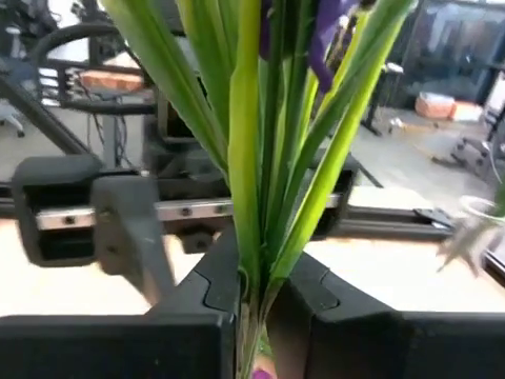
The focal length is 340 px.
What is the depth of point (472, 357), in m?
0.037
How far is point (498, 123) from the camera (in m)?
3.281
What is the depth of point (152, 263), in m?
0.140
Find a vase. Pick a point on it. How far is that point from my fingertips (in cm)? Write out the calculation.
Where the fingertips would meet: pixel (256, 244), depth ≈ 10.9 cm
Vase: pixel (473, 241), depth ≈ 35.6 cm
Ahead = object depth - fingertip depth = 35.6 - 10.9 = 24.7 cm
Right of the fingertips ≈ 25.4 cm
Down from the fingertips ≈ 4.0 cm
Distance = √(ahead² + right² + down²) = √(24.7² + 25.4² + 4.0²) = 35.7 cm
